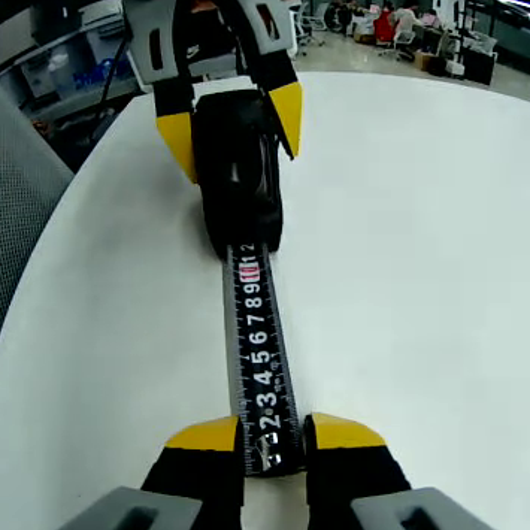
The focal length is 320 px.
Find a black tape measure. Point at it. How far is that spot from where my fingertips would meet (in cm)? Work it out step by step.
Where the fingertips would meet: at (285, 412), depth ≈ 12.5 cm
Black tape measure: at (263, 381), depth ≈ 12.3 cm
Forward = object depth − fingertip depth = 12.3 − 12.5 = -0.2 cm
Right of the fingertips ≈ -0.9 cm
Down from the fingertips ≈ -1.6 cm
Distance = √(forward² + right² + down²) = √((-0.2)² + (-0.9)² + (-1.6)²) = 1.8 cm
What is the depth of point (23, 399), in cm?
12.4
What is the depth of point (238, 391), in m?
0.12
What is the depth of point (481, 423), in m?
0.11
